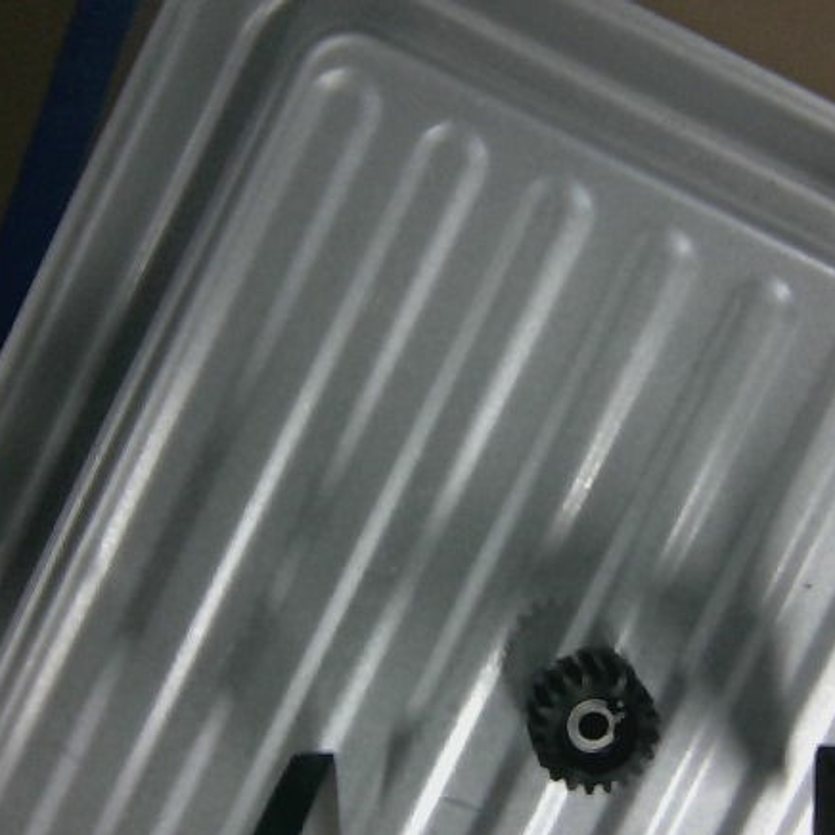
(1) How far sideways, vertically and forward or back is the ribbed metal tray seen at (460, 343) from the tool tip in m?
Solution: 0.020 left / 0.078 up / 0.002 forward
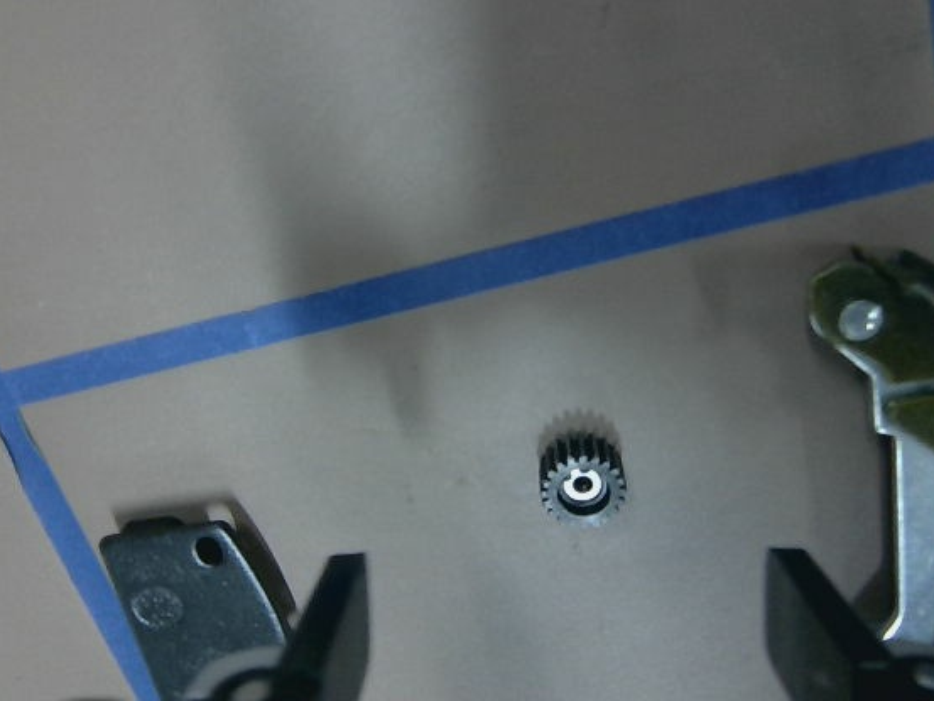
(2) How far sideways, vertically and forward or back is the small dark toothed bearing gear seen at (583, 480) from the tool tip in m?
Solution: 0.007 right / 0.008 up / 0.037 forward
